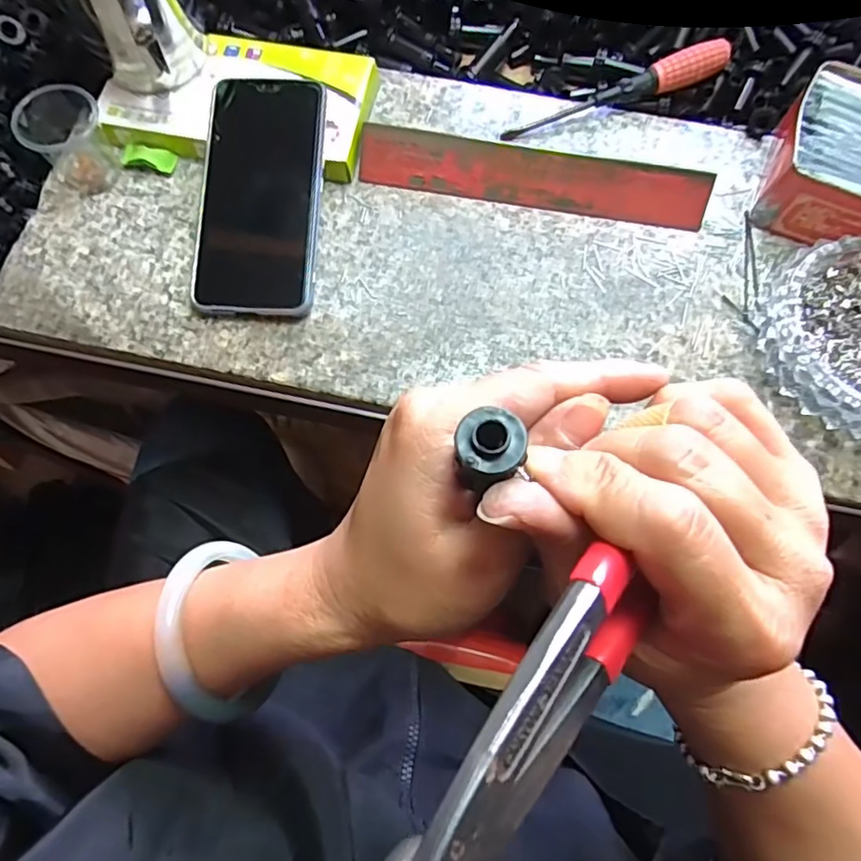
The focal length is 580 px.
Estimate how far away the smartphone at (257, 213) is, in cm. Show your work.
Edge pixels: (271, 79), (250, 314)
True size across the view ≈ 15.0 cm
Size in the image = √((271 − 250)² + (314 − 79)²) = 236 px
Depth = focal length × true size ÷ size in the image = 580 × 15.0 ÷ 236 = 36.9 cm
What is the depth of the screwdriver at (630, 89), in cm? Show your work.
Edge pixels: (508, 141), (726, 39)
True size across the view ≈ 16.6 cm
Size in the image = √((726 − 508)² + (141 − 39)²) = 241 px
Depth = focal length × true size ÷ size in the image = 580 × 16.6 ÷ 241 = 40.0 cm
